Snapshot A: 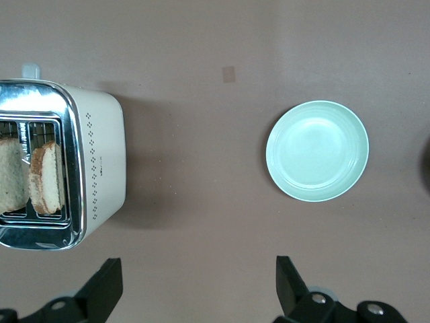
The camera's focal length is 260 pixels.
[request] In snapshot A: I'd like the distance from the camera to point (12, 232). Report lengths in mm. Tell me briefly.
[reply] Depth: 383 mm.
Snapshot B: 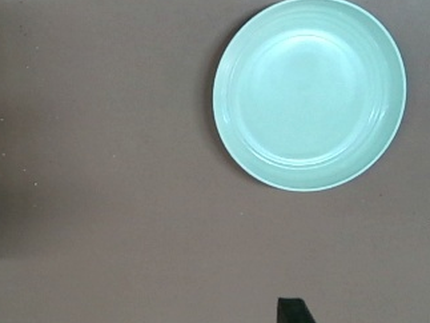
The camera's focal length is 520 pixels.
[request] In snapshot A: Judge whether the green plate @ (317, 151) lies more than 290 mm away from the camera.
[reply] Yes
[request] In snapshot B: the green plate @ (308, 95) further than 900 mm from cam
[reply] No
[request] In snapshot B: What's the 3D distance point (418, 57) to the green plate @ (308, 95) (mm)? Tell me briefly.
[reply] Around 126 mm, point to point.
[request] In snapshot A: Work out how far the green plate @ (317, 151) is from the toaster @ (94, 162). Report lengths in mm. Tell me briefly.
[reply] ~410 mm
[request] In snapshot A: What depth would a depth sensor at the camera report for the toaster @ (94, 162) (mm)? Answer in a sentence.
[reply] That's 399 mm.
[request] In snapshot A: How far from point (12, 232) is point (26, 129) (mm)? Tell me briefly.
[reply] Estimated: 158 mm.
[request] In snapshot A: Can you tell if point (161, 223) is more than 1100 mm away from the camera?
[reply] No
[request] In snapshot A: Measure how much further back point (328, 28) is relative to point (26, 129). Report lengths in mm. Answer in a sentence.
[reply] Point (328, 28) sits 129 mm further back.
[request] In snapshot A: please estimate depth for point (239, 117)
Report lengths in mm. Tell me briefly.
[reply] Close to 520 mm.
